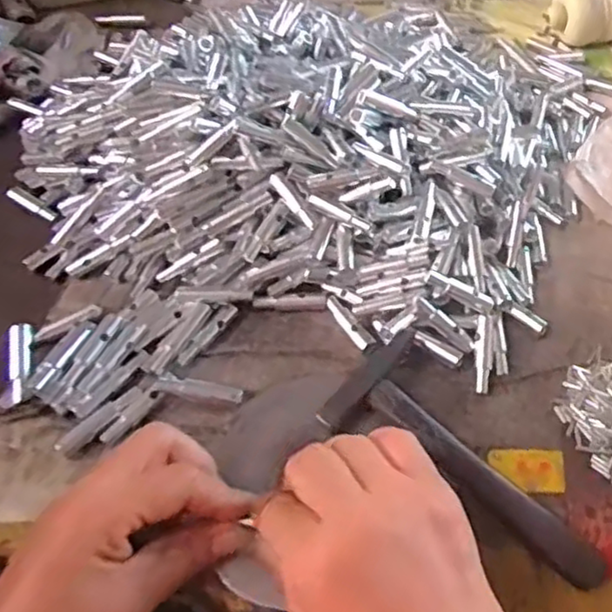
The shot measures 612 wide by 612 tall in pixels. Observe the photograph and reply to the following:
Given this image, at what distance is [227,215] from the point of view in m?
0.487

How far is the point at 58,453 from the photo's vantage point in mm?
437

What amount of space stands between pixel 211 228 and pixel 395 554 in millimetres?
274

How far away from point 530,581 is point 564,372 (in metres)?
0.126

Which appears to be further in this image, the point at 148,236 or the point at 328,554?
the point at 148,236

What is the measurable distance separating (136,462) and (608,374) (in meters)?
0.279

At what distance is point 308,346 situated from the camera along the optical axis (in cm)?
46.2

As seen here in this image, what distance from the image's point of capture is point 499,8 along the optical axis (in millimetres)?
638

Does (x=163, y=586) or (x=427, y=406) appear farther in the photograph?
(x=427, y=406)

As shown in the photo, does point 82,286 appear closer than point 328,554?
No

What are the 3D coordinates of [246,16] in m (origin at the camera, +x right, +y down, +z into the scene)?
(-0.053, -0.264, 0.574)

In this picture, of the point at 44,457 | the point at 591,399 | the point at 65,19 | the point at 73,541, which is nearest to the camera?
the point at 73,541

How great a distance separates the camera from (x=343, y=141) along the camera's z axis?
459mm

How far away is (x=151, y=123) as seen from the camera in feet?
1.660

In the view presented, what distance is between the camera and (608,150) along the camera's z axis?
1.653 ft

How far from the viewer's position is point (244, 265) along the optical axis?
48.5 centimetres

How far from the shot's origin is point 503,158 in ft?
1.528

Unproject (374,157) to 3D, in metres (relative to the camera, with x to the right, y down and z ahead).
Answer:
(0.050, -0.108, 0.455)

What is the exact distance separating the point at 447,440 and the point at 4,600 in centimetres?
21.5

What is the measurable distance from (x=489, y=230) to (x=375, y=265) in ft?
0.296

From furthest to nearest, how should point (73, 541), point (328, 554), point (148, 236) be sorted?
point (148, 236) > point (73, 541) > point (328, 554)

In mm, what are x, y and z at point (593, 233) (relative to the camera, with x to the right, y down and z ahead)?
(226, -55, 471)

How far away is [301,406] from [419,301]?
0.100 metres
